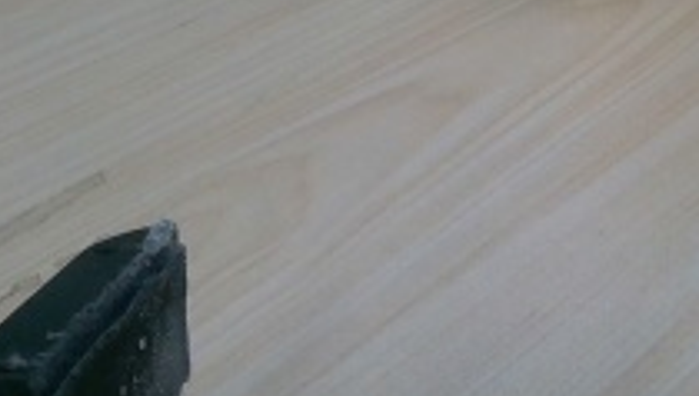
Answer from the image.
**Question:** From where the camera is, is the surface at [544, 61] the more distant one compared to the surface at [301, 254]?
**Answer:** yes

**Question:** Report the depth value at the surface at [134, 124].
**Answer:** around 9.8 in

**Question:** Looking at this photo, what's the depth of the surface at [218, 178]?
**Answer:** around 8.9 in

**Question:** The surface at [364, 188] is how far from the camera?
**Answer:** around 8.5 in

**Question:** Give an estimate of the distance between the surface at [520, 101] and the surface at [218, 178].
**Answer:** around 3.9 in

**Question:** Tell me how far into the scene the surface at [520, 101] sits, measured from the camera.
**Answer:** around 9.1 in

